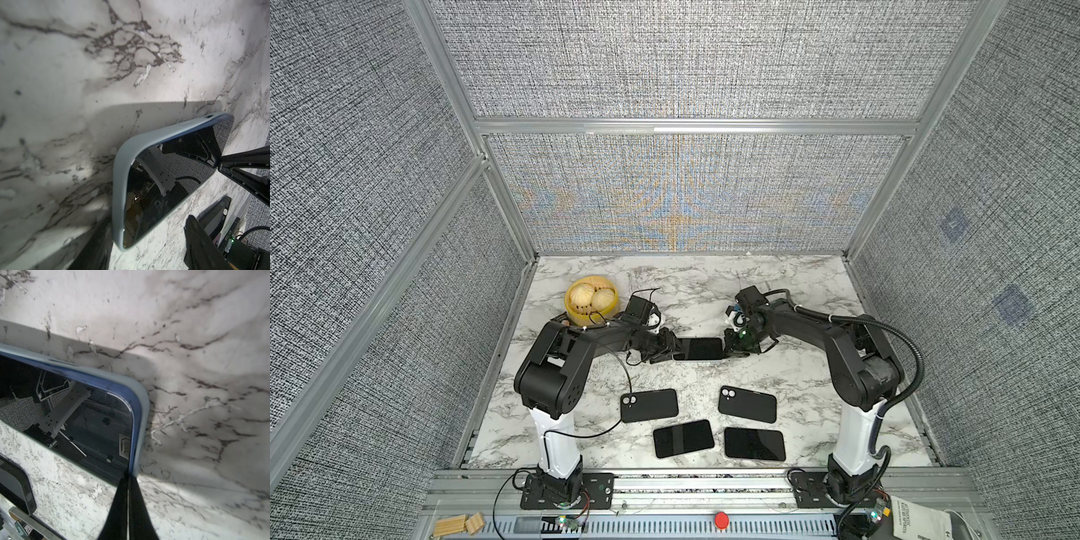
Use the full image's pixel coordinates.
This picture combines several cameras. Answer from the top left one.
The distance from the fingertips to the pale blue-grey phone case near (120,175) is 4cm.
